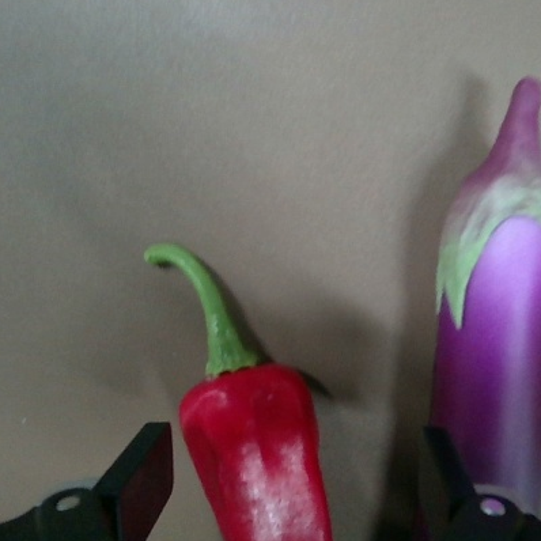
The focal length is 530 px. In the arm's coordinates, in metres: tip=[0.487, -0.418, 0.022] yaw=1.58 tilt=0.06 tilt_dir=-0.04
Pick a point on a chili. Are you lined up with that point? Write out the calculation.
Chili: at (257, 480)
Going straight down, the gripper lands at: (296, 468)
Offset right in the image ~ -0.011 m
Offset up in the image ~ 0.001 m
Image right, in the arm's axes = (cos(yaw), sin(yaw)) = (cos(1.58), sin(1.58)) = (-0.009, 1.000)
Image up, in the arm's axes = (-sin(yaw), cos(yaw)) = (-1.000, -0.009)
Move = offset right * image right + offset up * image up = -0.011 * (-0.009, 1.000) + 0.001 * (-1.000, -0.009) = (-0.001, -0.011) m
Goal = tip + move = (0.487, -0.418) + (-0.001, -0.011) = (0.486, -0.429) m
Length of the move = sqrt((-0.001)**2 + (-0.011)**2) = 0.011 m
Lined up (within 0.02 m)? 0.011 < 0.02, so yes
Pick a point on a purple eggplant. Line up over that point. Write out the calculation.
Purple eggplant: at (502, 345)
Going straight down, the gripper lands at: (296, 468)
Offset right in the image ~ 0.058 m
Offset up in the image ~ 0.042 m
Image right, in the arm's axes = (cos(yaw), sin(yaw)) = (cos(1.58), sin(1.58)) = (-0.009, 1.000)
Image up, in the arm's axes = (-sin(yaw), cos(yaw)) = (-1.000, -0.009)
Move = offset right * image right + offset up * image up = 0.058 * (-0.009, 1.000) + 0.042 * (-1.000, -0.009) = (-0.043, 0.058) m
Goal = tip + move = (0.487, -0.418) + (-0.043, 0.058) = (0.444, -0.360) m
Length of the move = sqrt((-0.043)**2 + 0.058**2) = 0.072 m
Already lined up (within 0.02 m)? 0.072 >= 0.02, so no
